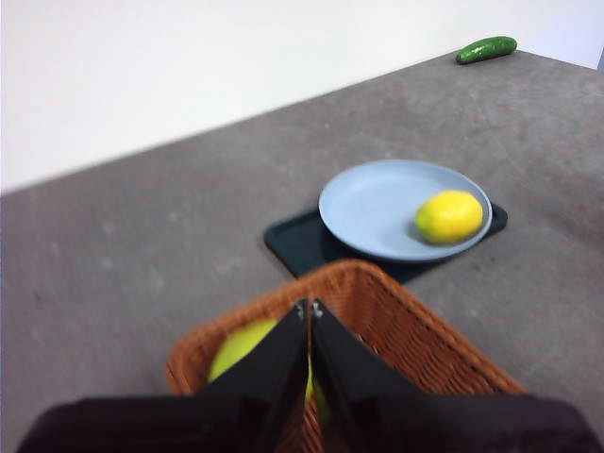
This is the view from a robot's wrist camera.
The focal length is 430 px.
- Could you tell me whether the lemon would fit into a gap 3.1 cm wide?
[A] No [B] Yes
- [A]
- Please report the distance between the lens and the green cucumber.
[A] 146.0 cm [B] 96.6 cm
- [B]
- At what distance from the camera does the basket appear?
[A] 57.8 cm [B] 34.5 cm
- [B]
- hey which is further back, the plate or the lemon
[A] the plate [B] the lemon
- [A]
